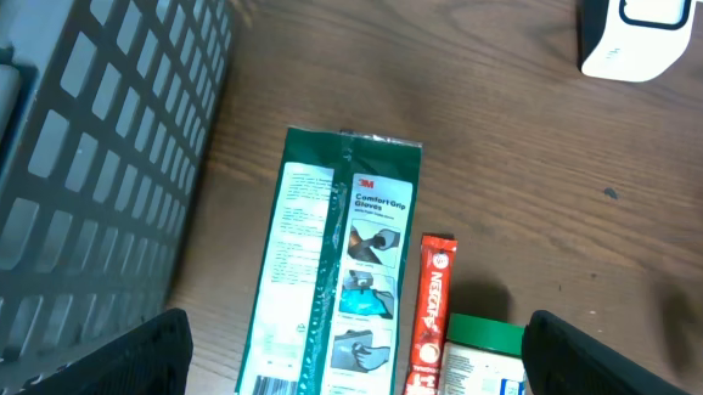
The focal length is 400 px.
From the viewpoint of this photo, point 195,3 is 26.8 cm away.
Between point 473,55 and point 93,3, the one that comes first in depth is point 93,3.
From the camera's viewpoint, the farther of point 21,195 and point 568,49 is point 568,49.
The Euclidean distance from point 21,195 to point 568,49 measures 51.3 cm.
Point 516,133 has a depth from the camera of 42.2 cm.
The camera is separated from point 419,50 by 44.0 cm.
